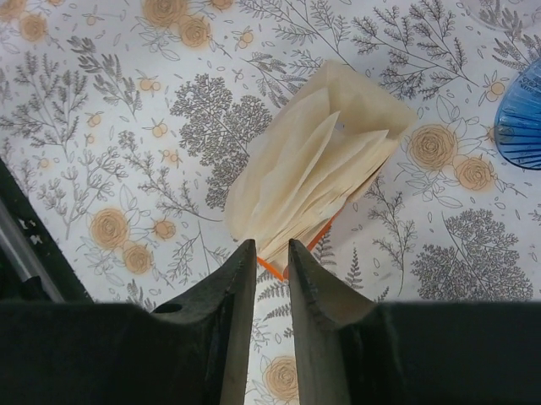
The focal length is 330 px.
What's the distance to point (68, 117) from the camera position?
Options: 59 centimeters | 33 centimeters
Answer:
33 centimeters
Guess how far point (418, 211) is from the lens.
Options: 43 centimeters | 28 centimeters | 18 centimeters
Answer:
28 centimeters
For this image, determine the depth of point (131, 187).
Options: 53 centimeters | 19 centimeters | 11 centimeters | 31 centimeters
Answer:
31 centimeters
